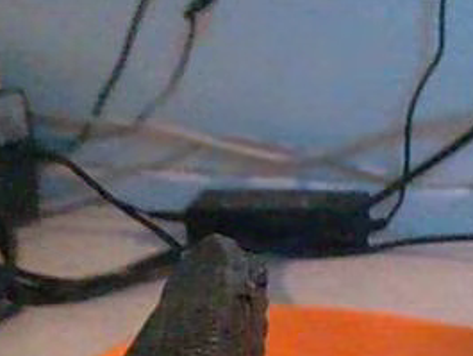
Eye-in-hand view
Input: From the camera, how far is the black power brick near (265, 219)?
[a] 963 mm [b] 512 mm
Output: b
